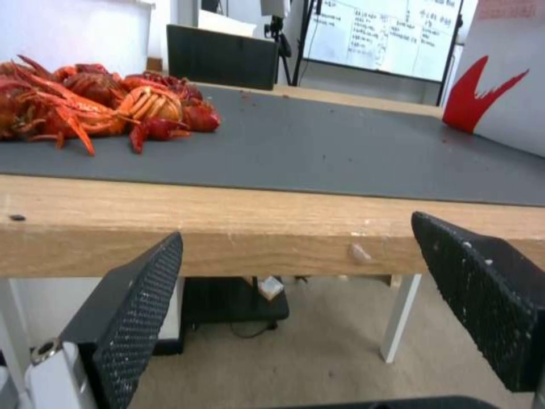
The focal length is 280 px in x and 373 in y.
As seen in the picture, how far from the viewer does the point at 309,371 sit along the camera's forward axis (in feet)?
3.375

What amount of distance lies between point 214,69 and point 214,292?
30.91 inches

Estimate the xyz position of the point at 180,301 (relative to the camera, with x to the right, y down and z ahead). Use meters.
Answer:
(-0.350, 0.274, 1.055)

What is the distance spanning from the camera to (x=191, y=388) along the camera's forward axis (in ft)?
3.025

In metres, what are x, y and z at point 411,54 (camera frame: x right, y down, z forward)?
(1.364, -1.115, 2.679)

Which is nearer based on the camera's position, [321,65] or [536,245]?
[536,245]

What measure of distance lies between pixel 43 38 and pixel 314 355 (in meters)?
1.062

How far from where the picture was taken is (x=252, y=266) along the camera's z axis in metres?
0.150

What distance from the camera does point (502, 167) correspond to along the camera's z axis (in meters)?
0.319

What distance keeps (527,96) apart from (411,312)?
1125mm

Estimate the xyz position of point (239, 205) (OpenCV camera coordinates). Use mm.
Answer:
(-19, 0, 164)

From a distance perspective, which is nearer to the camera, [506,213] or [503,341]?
[503,341]

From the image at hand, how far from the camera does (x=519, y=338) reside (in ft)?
0.216

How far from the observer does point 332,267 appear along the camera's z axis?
0.159 meters

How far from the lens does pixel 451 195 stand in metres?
0.220

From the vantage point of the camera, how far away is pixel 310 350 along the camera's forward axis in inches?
43.29

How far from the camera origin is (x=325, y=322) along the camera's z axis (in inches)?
48.08

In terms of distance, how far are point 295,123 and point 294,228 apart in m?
0.231

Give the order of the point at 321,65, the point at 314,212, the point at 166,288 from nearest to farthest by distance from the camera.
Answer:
the point at 166,288 → the point at 314,212 → the point at 321,65

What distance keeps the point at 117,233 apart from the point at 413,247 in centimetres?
16.2

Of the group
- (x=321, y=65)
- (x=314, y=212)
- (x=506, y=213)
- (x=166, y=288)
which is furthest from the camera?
(x=321, y=65)

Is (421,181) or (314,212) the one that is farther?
(421,181)

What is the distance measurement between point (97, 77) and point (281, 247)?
22.0 centimetres
